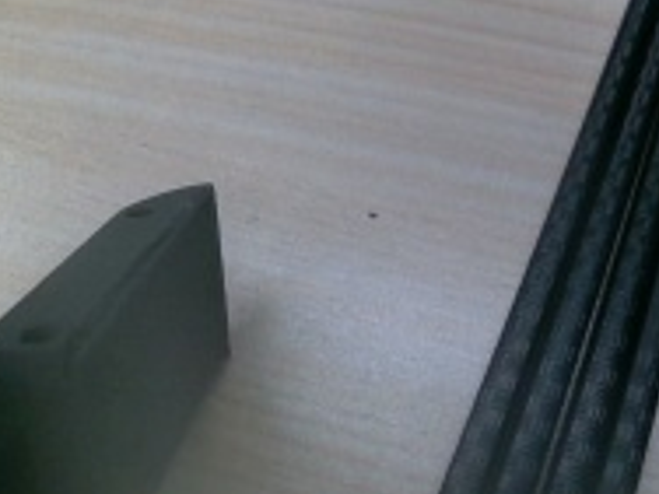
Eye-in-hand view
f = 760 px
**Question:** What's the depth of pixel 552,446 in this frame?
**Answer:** That's 9.4 centimeters.

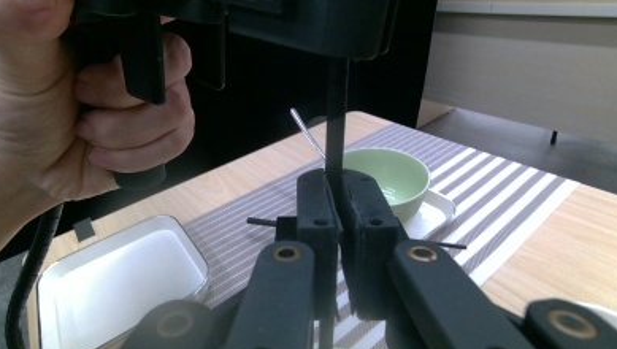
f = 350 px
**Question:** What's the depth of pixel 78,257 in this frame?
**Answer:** That's 38.5 centimeters.

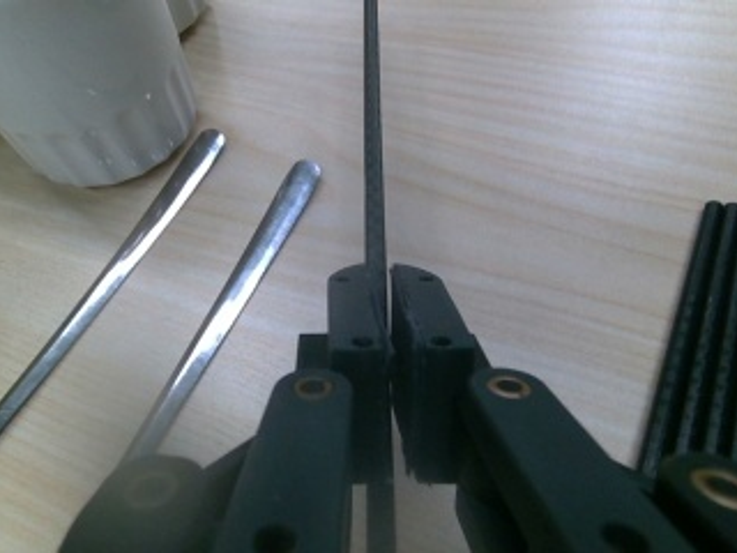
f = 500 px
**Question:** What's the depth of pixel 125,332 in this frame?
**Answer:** That's 13.8 centimeters.

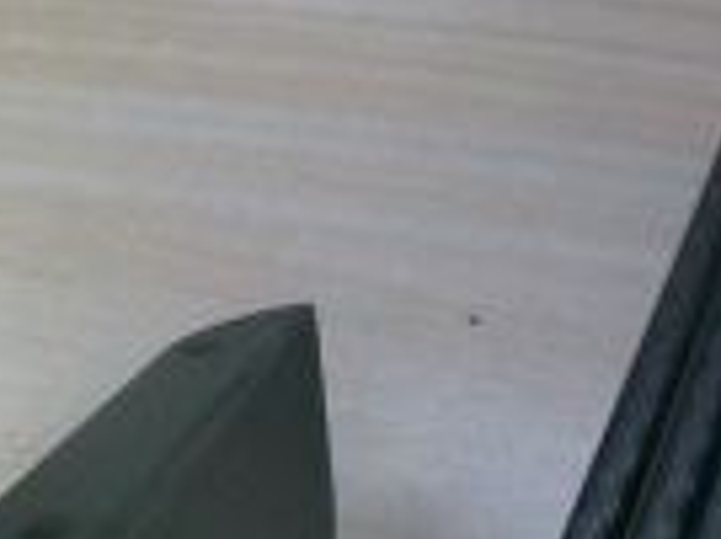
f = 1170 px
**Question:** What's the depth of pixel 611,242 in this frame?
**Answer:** That's 12.3 centimeters.

